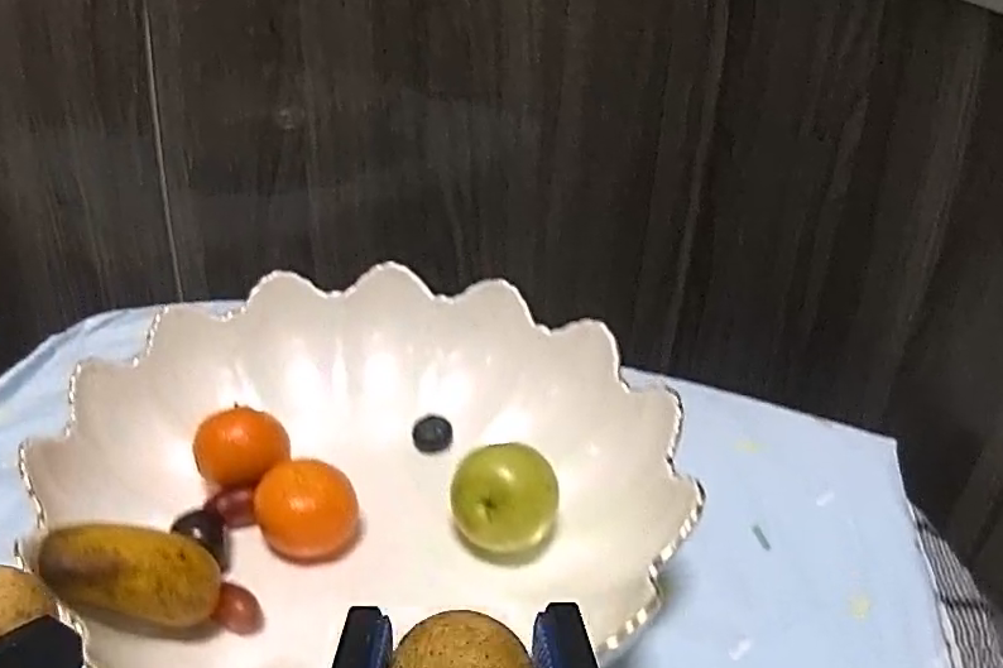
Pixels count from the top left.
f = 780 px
Question: Wedging a spacer between the green apple @ column 503, row 499 and the brown pear @ column 128, row 575, should it be placed just left or right of the green apple @ column 503, row 499 in the image?
[A] right [B] left
Answer: B

Question: Would a person facing the camera see the brown pear @ column 128, row 575 to the right of the green apple @ column 503, row 499?
[A] no [B] yes
Answer: B

Question: In 'the brown pear @ column 128, row 575 is ___ the camera than the blueberry @ column 433, row 433', which phrase, farther from or closer to, would make the sentence right?
[A] farther from [B] closer to
Answer: B

